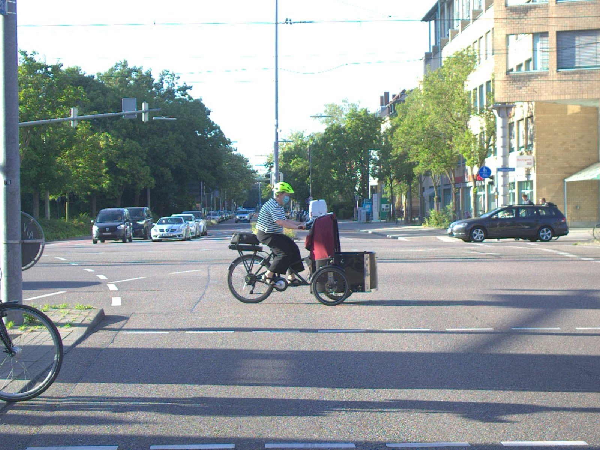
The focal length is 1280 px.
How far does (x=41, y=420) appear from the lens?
28.8 feet

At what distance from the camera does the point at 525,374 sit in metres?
10.7

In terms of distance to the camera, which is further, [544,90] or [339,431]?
[544,90]

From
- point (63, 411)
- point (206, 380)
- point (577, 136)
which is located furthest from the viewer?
point (577, 136)

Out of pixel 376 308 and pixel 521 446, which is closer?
pixel 521 446

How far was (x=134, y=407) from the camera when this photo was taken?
9.11 metres

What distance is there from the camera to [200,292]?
19.2 meters

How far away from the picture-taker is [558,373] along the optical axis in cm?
1078

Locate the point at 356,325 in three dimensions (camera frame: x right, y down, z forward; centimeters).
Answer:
(64, 113, 1453)

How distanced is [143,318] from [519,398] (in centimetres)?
698

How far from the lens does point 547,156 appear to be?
76.9 m

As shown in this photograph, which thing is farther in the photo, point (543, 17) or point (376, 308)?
point (543, 17)

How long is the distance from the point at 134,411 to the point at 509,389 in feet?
9.57

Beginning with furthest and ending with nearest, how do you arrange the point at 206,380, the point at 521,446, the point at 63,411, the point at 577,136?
the point at 577,136
the point at 206,380
the point at 63,411
the point at 521,446

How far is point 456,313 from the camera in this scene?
15.7 metres

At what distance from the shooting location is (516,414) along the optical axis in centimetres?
876

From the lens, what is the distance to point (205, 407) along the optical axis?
30.0 feet

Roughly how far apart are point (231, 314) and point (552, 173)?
62925mm

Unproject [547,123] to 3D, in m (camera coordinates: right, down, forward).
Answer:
(14.80, -5.99, 76.71)

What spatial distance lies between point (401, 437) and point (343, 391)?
178 cm

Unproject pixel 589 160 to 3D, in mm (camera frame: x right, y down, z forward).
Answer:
(17300, -3816, 76767)

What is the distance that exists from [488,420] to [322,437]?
1247mm

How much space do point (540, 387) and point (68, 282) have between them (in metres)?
13.4
